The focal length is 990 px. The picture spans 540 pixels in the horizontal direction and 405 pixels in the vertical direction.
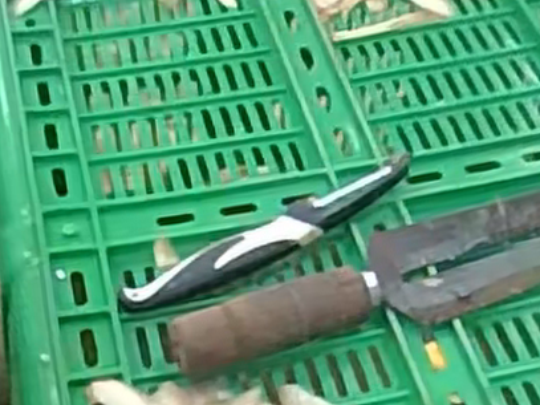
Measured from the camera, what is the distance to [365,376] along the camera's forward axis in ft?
1.546

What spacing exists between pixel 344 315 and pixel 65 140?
204mm

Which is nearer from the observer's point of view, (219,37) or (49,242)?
(49,242)

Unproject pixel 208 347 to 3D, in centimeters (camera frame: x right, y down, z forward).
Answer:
(-2.8, 6.6, 44.8)

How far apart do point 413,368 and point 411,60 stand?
9.59 inches

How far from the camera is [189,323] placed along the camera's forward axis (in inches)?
17.70

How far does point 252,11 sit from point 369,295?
0.829ft

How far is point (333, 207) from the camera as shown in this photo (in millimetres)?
521

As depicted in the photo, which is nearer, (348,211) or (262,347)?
(262,347)

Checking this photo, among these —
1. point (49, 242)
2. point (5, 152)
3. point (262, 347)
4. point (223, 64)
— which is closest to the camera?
point (262, 347)

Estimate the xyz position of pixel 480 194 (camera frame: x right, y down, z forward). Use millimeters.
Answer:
(115, -4, 542)

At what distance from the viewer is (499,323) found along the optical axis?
492mm

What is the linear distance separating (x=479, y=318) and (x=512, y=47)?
8.33 inches

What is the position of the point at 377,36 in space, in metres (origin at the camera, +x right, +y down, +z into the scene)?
(0.069, -0.105, 0.650)

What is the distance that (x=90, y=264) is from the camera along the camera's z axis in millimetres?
503

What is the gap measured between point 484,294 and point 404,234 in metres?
0.052

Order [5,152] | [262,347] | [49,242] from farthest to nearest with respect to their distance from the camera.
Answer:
[5,152] → [49,242] → [262,347]

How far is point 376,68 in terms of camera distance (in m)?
0.635

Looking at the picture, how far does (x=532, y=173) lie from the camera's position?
555mm

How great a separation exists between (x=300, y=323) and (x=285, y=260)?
5.3cm

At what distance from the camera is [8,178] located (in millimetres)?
550

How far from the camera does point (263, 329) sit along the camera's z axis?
0.455m

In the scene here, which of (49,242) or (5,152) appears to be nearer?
(49,242)
